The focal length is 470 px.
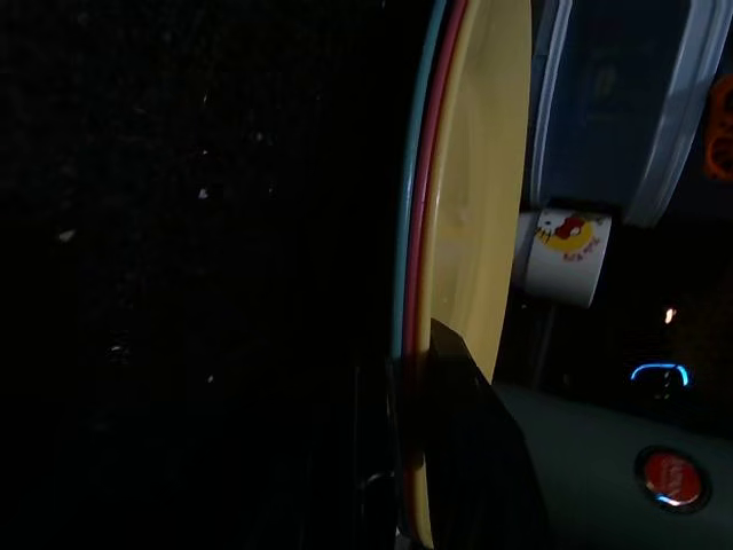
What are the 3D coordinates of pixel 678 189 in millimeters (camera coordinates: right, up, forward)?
(247, 62, 366)

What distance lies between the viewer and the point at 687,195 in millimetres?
367

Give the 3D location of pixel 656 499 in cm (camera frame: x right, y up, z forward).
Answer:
(21.5, -17.3, 34.3)

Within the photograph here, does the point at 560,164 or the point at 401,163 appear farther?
the point at 560,164

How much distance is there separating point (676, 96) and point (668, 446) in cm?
27.1

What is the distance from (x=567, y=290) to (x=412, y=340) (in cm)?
37.2

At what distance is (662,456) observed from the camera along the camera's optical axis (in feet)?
1.187

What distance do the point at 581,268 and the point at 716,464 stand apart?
0.177 m

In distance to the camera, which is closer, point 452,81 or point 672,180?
point 452,81

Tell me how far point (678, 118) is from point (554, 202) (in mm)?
122

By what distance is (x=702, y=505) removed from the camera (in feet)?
1.092

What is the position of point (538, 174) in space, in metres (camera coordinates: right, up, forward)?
(0.154, 0.084, 0.417)

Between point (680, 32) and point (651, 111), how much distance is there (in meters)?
0.055

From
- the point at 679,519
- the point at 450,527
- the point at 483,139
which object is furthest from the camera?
the point at 679,519

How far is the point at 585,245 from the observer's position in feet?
1.338

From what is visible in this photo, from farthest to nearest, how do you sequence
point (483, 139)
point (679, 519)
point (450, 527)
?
point (679, 519), point (483, 139), point (450, 527)

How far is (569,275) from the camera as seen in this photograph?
1.342ft

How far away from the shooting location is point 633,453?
0.368 m

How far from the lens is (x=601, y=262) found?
1.313 ft

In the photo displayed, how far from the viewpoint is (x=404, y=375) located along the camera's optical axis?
0.279 feet

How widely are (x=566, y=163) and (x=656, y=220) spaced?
91mm

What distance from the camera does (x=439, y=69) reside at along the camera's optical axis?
0.253 ft

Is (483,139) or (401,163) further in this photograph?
(483,139)
